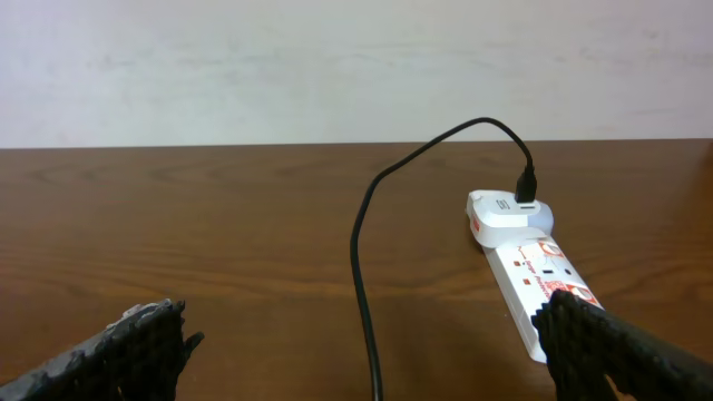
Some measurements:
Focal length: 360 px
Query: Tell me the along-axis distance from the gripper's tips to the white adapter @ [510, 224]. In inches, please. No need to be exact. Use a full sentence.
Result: Along the tool axis, the white adapter @ [510, 224] sits beyond the tool tip by 9 inches.
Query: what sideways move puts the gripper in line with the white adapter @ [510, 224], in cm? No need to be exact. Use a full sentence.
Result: The off-center distance of the white adapter @ [510, 224] from the gripper centerline is 14 centimeters right.
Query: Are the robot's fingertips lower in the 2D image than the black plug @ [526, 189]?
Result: Yes.
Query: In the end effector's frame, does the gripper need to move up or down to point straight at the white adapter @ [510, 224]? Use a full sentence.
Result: To aim directly at the white adapter @ [510, 224], the end effector must shift, in its own frame, down.
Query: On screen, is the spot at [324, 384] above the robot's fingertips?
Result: No.
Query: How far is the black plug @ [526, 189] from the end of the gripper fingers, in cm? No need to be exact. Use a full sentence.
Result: The gap between the jaw tips and the black plug @ [526, 189] is about 29 centimeters.
